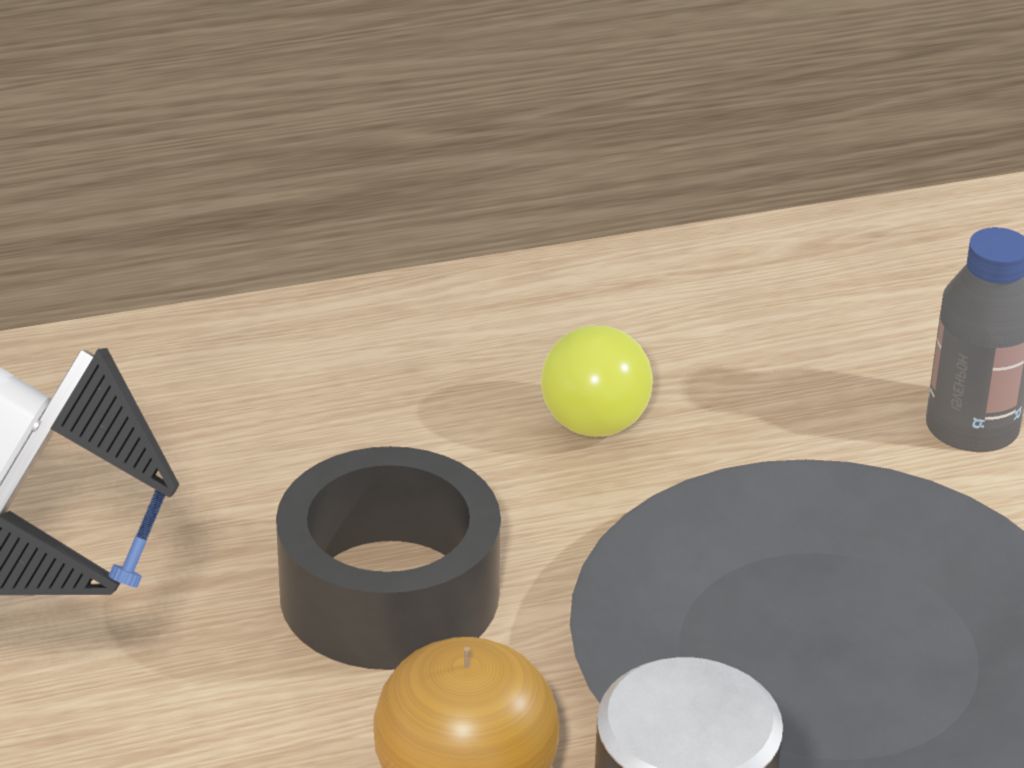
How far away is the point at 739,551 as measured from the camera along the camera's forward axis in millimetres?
1326

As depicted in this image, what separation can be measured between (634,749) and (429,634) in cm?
20.4

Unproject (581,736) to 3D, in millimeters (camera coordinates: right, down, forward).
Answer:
(31, 159, 1235)

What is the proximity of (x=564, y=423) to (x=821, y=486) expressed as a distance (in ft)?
0.44

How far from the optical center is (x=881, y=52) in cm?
297.7

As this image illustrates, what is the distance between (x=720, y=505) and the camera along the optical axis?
134.0 centimetres

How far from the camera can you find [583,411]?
1.37m

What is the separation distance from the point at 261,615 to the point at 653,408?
0.25m

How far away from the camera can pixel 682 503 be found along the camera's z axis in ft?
4.38

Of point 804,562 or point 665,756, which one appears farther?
point 804,562

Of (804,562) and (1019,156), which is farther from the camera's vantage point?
(1019,156)

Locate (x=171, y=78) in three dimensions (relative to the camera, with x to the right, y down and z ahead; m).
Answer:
(-0.362, -0.325, 2.911)

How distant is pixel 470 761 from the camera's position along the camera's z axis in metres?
1.15

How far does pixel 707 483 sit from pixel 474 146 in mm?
1505

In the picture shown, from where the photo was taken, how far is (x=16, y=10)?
9.901ft

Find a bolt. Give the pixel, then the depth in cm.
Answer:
(138, 544), 104.3 cm

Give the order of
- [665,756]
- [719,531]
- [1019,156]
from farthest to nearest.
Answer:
[1019,156] → [719,531] → [665,756]

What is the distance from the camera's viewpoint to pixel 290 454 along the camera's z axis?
54.70 inches
